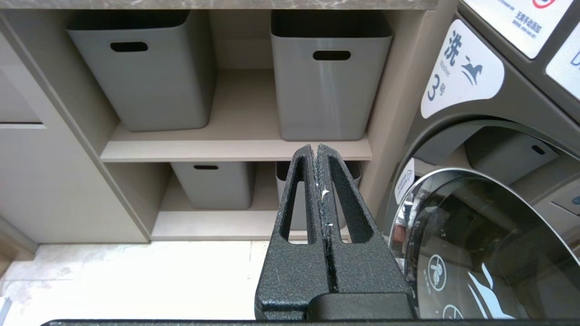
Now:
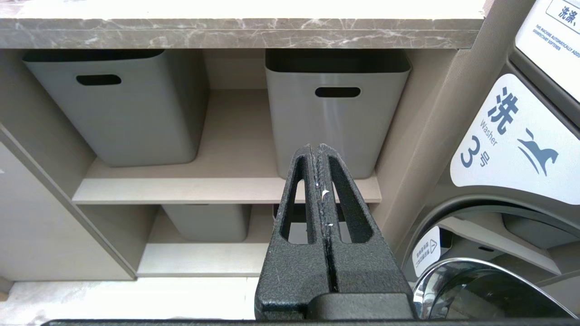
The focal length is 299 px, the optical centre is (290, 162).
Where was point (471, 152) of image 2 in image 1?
[434, 87]
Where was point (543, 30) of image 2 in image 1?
out of view
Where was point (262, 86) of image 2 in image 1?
[265, 64]
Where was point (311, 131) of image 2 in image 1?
[309, 92]
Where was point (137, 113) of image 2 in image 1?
[160, 78]
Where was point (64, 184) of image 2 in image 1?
[94, 143]
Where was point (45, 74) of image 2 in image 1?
[84, 42]
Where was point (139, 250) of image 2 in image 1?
[153, 213]
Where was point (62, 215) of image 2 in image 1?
[91, 172]
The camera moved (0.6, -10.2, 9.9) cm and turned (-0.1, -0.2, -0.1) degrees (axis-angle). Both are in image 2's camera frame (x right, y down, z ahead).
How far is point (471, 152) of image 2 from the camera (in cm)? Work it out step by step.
Same point in image 1: (434, 87)
Lens distortion: small
Corrected for the turn = (434, 87) rotated by (0.1, 0.2, 0.1) degrees = (435, 87)
Disparity in y = 87 - 152 = -65 px
Pixels from centre = 87 - 162 = -75 px
Depth = (focal length * move down - pixels from centre * move ahead) / disparity = (299 * (-10.2) - (-75) * 9.9) / (-65) = (-3049.8 - (-742.5)) / (-65) = -2307.3 / (-65) = 35.5 cm
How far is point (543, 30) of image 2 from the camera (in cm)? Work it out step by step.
Same point in image 1: out of view, so can't triangulate
Depth by eye ~ 25.0 cm
